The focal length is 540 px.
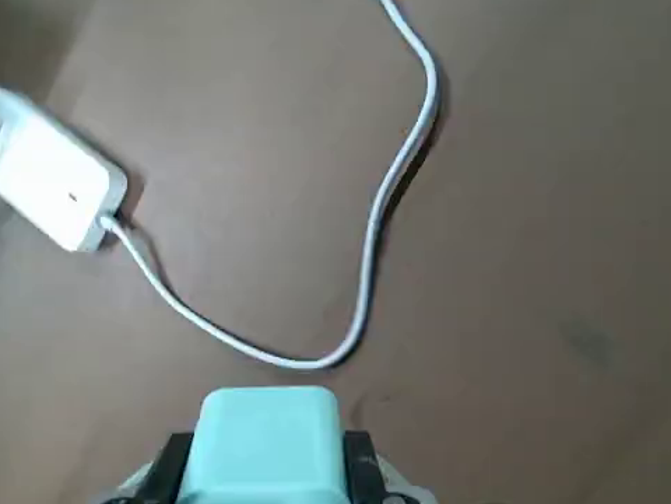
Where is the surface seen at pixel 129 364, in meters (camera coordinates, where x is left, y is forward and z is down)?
(0.201, 0.512, 0.110)

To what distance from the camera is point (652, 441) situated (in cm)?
38.7

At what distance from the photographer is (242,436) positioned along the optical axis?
0.14m

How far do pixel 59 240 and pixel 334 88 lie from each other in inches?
11.58

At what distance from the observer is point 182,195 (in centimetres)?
49.5

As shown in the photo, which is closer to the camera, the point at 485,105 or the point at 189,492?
the point at 189,492

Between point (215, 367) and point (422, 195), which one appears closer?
point (422, 195)

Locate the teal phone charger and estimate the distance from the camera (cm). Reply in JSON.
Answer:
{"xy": [262, 479], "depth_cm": 12.2}

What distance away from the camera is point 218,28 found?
484 millimetres

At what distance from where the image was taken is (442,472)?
42.8 cm

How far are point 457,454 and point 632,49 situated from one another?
321mm

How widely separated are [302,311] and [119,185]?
0.21 meters

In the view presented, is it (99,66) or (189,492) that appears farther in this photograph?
(99,66)

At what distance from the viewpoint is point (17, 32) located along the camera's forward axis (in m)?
0.55

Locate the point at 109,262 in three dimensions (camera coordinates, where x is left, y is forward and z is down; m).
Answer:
(0.222, 0.518, 0.010)

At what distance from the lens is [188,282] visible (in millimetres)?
493

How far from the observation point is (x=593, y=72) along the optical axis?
1.308 feet

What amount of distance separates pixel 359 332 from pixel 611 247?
0.20m
